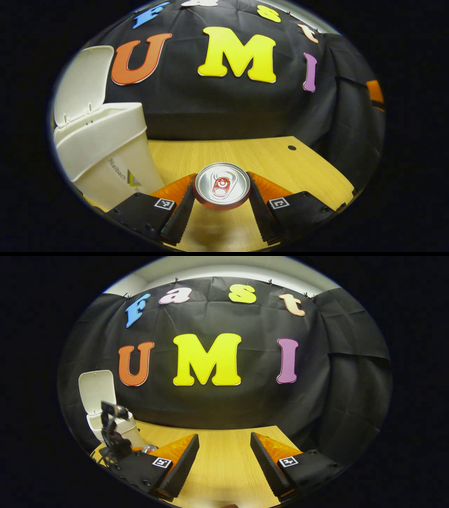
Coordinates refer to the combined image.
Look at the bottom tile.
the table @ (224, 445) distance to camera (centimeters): 57.9
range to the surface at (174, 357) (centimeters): 59.4
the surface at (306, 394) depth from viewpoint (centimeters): 71.4
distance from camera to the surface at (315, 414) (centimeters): 77.0
